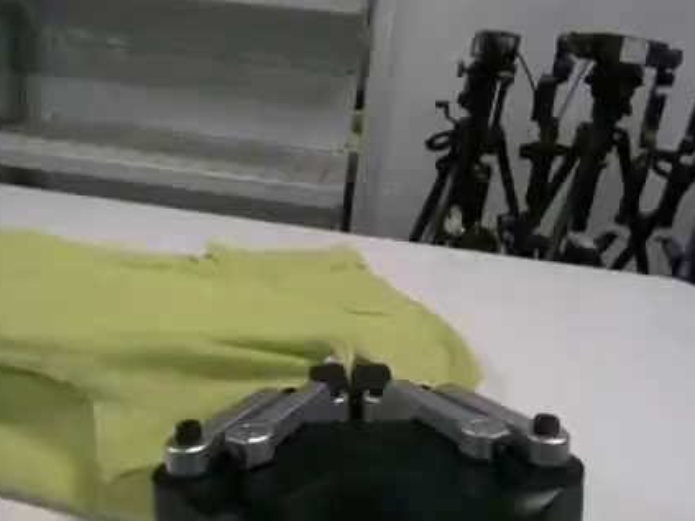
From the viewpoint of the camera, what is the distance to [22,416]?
0.894ft

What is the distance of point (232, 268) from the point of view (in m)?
0.482

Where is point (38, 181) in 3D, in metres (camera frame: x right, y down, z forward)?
(-0.847, -0.216, 1.465)

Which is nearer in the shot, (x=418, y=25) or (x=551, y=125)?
(x=551, y=125)

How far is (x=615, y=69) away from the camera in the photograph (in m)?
1.087

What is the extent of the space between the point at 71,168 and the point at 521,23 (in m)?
1.173

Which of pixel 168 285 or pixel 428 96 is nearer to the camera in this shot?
pixel 168 285

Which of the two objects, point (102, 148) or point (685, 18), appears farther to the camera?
point (685, 18)

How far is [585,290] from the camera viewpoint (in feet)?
1.787

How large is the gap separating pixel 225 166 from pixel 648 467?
1.025 metres

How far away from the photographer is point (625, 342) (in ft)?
1.459

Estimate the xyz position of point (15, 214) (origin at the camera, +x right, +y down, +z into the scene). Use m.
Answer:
(-0.349, -0.048, 0.562)

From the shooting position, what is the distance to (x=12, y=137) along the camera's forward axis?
47.80 inches

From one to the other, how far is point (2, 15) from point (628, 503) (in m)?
1.609

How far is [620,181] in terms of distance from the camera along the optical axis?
125.5cm

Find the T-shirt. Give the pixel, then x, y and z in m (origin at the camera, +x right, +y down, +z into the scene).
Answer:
(53, 331), at (-0.187, 0.045, 0.341)

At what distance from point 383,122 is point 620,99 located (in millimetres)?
607

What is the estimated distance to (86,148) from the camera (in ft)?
3.884
